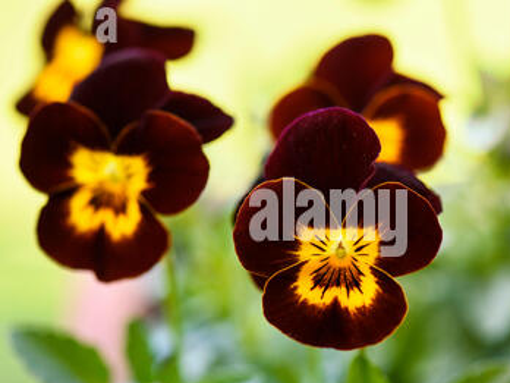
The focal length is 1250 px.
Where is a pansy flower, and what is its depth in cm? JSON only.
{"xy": [333, 248], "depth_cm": 19.9}
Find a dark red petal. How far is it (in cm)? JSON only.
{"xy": [334, 313], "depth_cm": 20.0}
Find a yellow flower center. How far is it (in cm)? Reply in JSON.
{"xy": [107, 192], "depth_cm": 22.0}
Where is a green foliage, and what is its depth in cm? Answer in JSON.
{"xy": [60, 360], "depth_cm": 24.2}
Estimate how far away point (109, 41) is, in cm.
22.7
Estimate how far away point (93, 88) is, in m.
0.21
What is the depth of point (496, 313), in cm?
29.7
